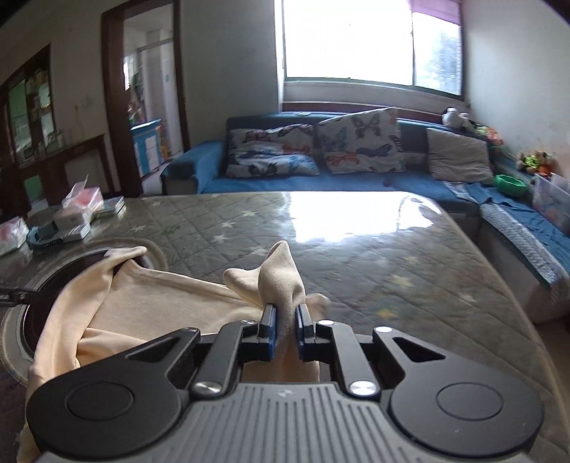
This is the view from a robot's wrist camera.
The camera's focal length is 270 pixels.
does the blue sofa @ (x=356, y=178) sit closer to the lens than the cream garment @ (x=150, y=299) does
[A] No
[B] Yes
[A] No
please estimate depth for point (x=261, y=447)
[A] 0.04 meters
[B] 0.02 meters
[A] 0.04 meters
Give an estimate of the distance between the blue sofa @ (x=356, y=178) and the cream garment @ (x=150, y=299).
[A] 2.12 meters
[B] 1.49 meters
[B] 1.49 meters
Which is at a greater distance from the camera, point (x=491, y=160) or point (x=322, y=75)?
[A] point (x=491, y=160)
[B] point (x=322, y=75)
[B] point (x=322, y=75)
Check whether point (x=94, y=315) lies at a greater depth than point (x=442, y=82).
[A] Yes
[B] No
[B] No
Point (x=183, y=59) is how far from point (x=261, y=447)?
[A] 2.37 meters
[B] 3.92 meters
[A] 2.37 meters
